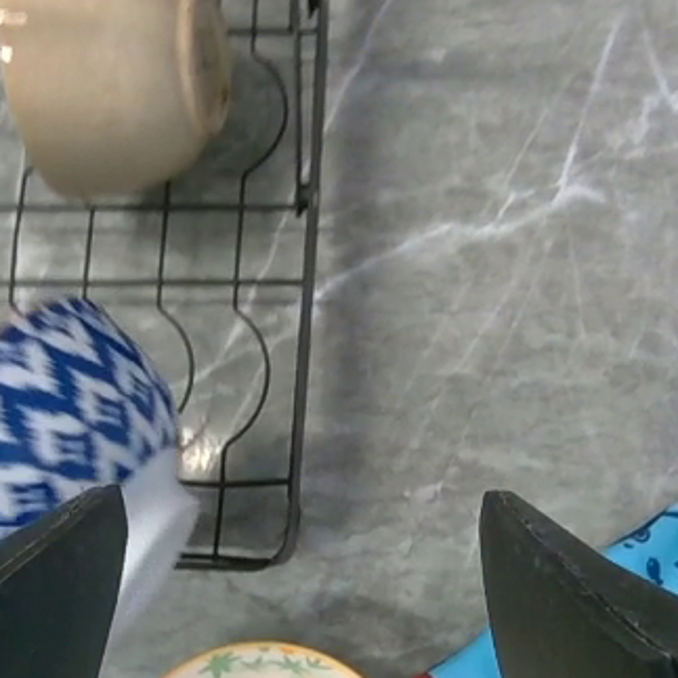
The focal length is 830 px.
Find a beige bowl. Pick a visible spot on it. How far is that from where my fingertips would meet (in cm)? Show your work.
Where the fingertips would meet: at (297, 509), depth ≈ 14.9 cm
Beige bowl: at (112, 32), depth ≈ 30.3 cm
Ahead = object depth − fingertip depth = 30.3 − 14.9 = 15.4 cm
Right of the fingertips ≈ -7.4 cm
Down from the fingertips ≈ -15.7 cm
Distance = √(ahead² + right² + down²) = √(15.4² + (-7.4)² + (-15.7)²) = 23.2 cm
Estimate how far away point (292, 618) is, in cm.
37.2
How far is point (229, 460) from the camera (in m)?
0.383
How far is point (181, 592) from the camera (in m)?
0.377
